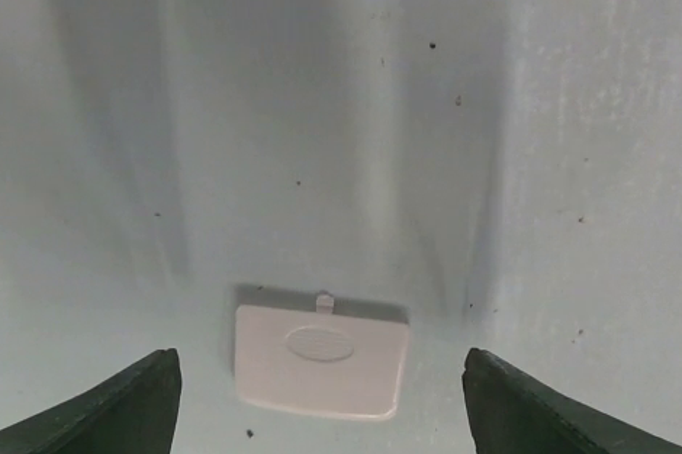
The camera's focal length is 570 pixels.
[request] Checking: how far is the small white lid from my camera right now? Tell me briefly.
[reply] 17.0 cm or so.
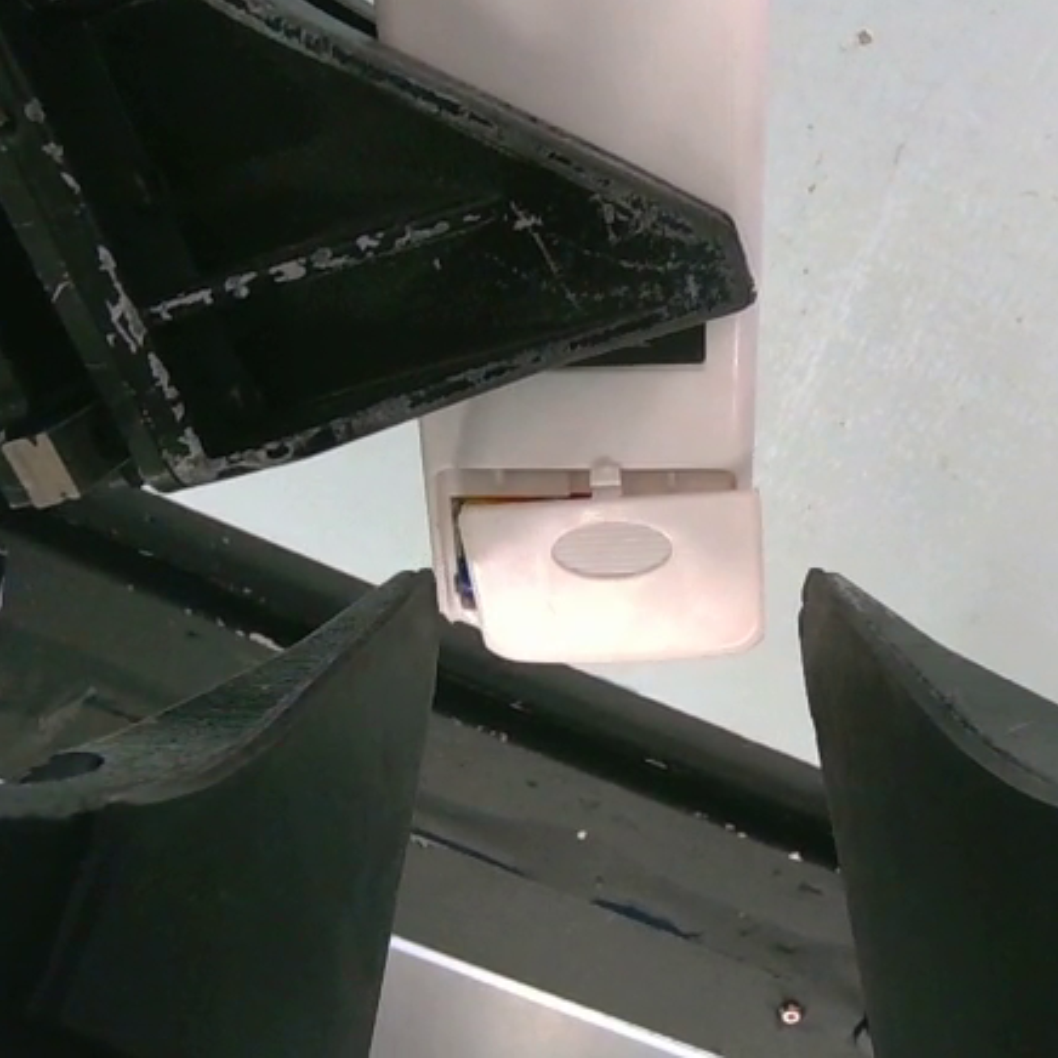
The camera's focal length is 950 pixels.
[request] Checking: how far is the small white lid from my camera right now? Tell me briefly.
[reply] 15.8 cm or so.
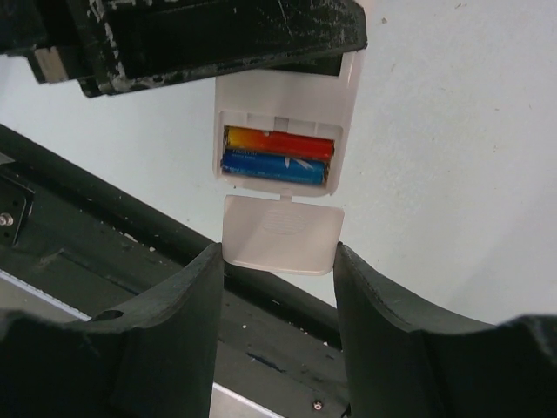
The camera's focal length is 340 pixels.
[request] Checking: how far is the battery lid from my camera right now? Tell me briefly.
[reply] 14.6 cm or so.
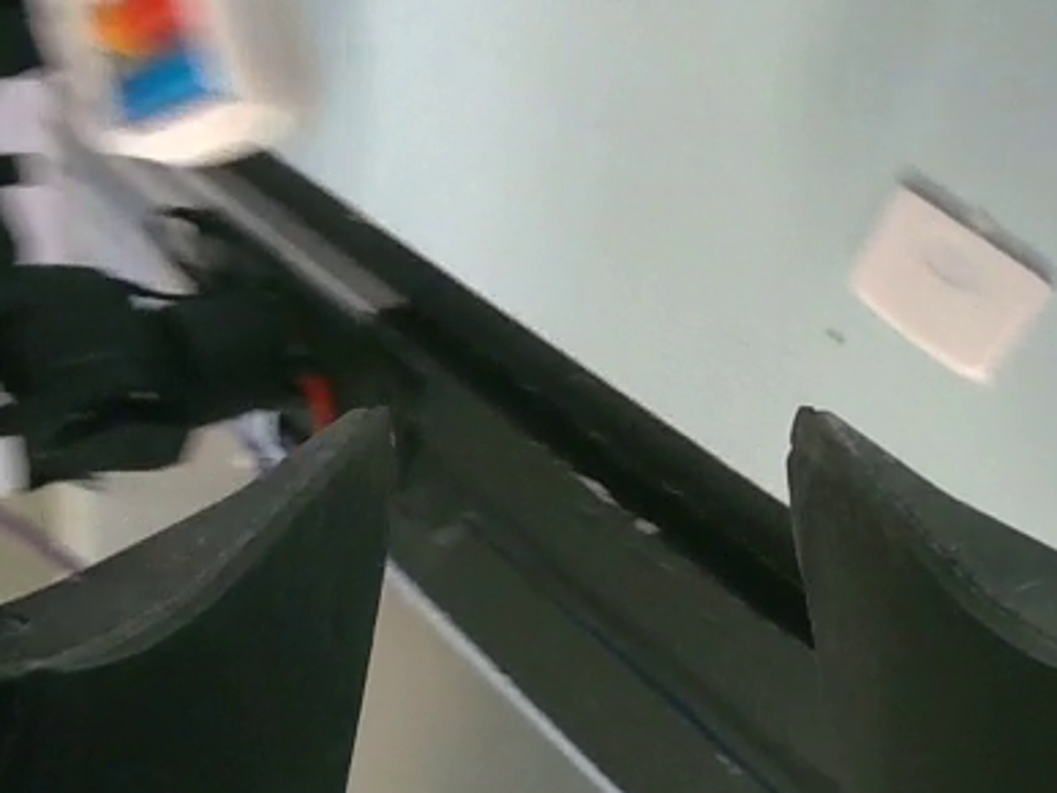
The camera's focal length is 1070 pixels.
[request] Checking: how far is the small white lid from my camera right now? Tell me briefly.
[reply] 29.2 cm or so.
